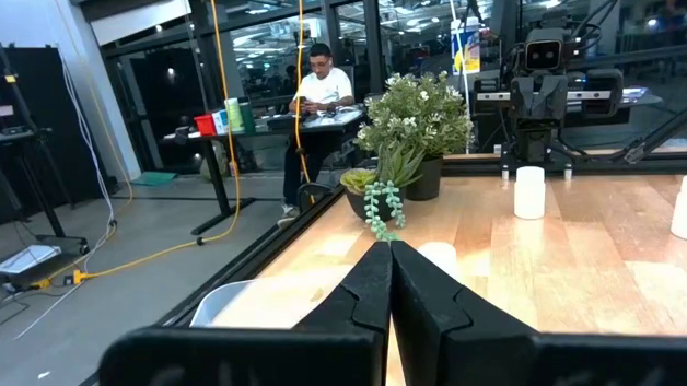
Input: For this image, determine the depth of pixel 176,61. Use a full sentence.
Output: In this image, the depth of pixel 176,61 is roughly 155.6 inches.
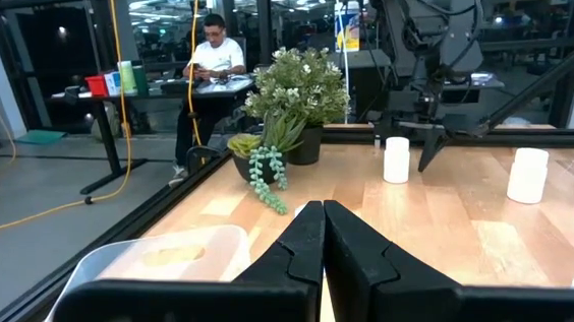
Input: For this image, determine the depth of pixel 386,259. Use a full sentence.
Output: In this image, the depth of pixel 386,259 is roughly 2.6 inches.
